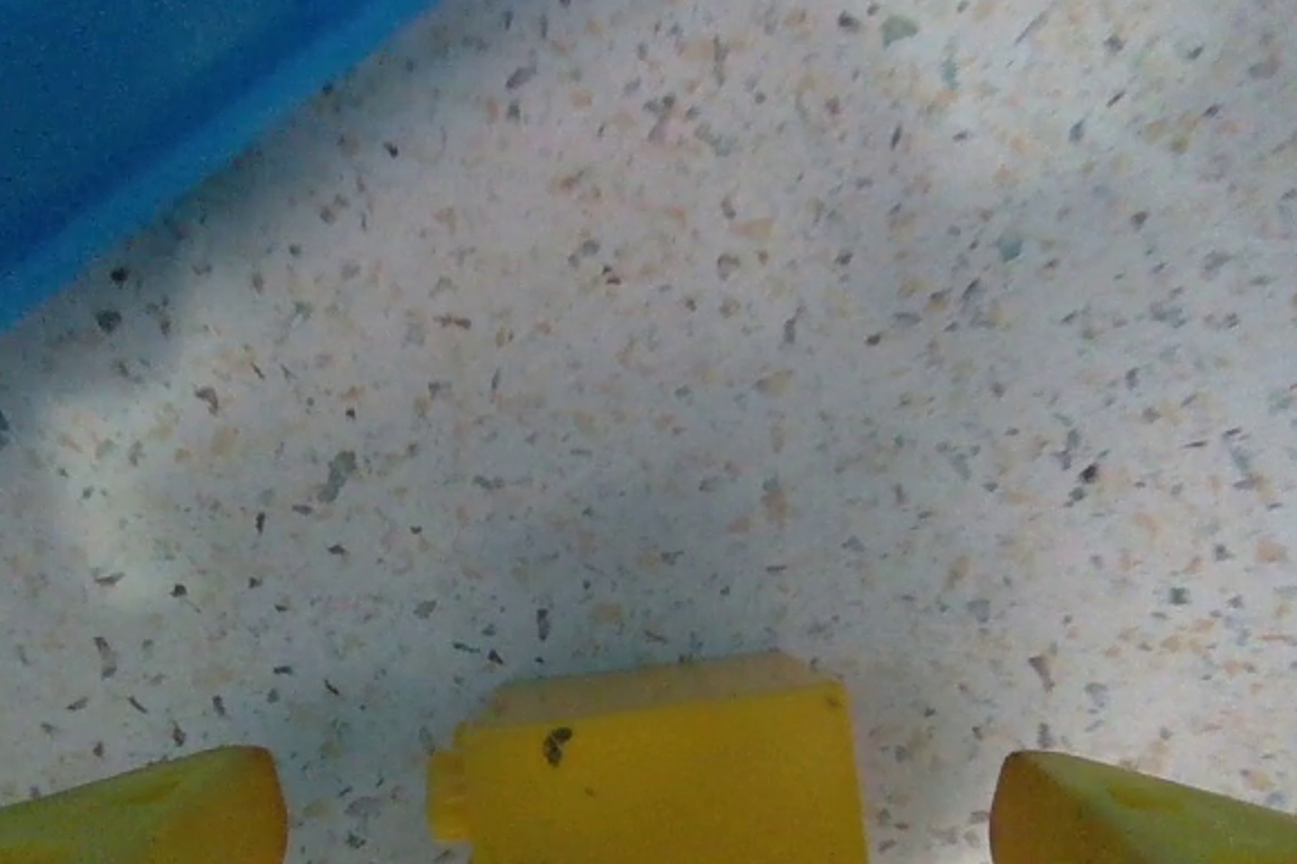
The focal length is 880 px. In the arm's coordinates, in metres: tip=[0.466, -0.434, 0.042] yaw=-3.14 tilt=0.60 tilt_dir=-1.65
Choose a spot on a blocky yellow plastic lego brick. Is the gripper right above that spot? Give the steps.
Blocky yellow plastic lego brick: pixel (667, 849)
Going straight down, the gripper lands at: (633, 797)
Gap right in the picture: about 0.003 m
Gap up in the picture: about -0.002 m
Picture right, in the arm's axes = (cos(yaw), sin(yaw)) = (cos(-3.14), sin(-3.14)) = (-1.000, -0.002)
Picture up, in the arm's axes = (-sin(yaw), cos(yaw)) = (0.002, -1.000)
Move = gap right * picture right + gap up * picture up = 0.003 * (-1.000, -0.002) + (-0.002) * (0.002, -1.000) = (-0.003, 0.002) m
Target = tip + move = (0.466, -0.434) + (-0.003, 0.002) = (0.463, -0.432) m
Length of the move = sqrt((-0.003)^2 + 0.002^2) = 0.004 m
Lined up (within 0.02 m)? 0.004 < 0.02, so yes
